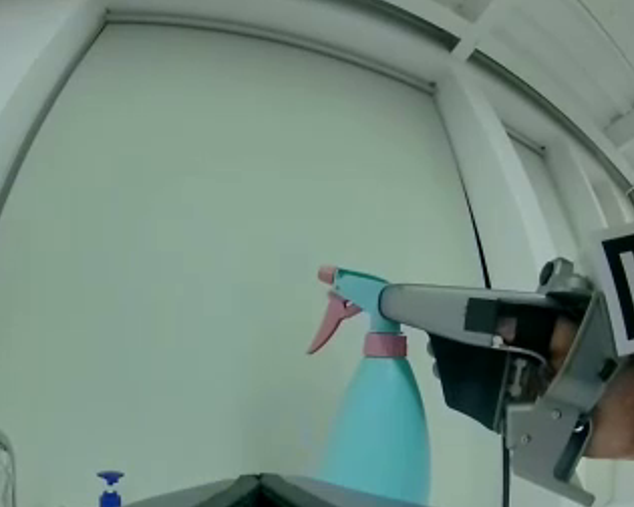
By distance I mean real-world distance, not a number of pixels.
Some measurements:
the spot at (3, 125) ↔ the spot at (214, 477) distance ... 36.5 in.
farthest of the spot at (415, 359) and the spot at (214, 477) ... The spot at (415, 359).
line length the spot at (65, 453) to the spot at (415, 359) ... 33.8 in.
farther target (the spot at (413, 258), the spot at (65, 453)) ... The spot at (413, 258).
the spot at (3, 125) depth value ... 18.3 in.
